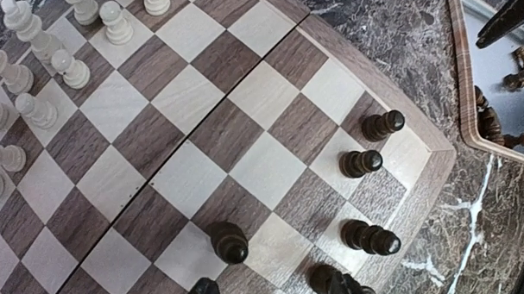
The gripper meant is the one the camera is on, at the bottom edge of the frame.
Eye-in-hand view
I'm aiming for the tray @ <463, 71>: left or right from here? Right.
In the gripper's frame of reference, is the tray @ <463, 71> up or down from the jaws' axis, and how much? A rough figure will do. Up by 5 centimetres.
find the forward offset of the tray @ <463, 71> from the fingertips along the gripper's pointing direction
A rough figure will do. ~16 centimetres.
